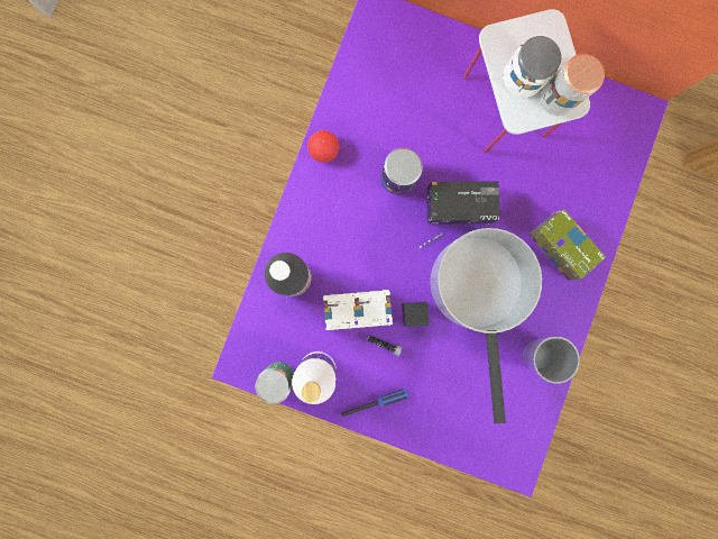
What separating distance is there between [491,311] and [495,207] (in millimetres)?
218

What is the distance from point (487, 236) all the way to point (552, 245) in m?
0.13

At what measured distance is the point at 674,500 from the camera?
2.19 meters

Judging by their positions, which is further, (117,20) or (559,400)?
(117,20)

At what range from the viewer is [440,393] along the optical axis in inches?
48.50

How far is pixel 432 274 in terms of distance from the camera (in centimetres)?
121.7

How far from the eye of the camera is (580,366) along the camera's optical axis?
7.217 feet

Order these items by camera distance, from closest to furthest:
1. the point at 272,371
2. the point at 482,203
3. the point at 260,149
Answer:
the point at 272,371 < the point at 482,203 < the point at 260,149

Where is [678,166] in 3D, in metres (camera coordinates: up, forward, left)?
(0.389, 2.253, -1.208)

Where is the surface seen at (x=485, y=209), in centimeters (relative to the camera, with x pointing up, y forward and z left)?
(12.0, 119.1, -25.2)

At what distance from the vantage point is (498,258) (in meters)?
1.25

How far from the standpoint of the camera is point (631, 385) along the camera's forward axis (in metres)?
2.20

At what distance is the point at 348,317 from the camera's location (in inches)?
45.63

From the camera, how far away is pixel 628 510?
85.73 inches

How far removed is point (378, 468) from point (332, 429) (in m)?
0.22

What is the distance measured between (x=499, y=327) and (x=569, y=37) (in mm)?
551

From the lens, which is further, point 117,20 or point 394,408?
point 117,20
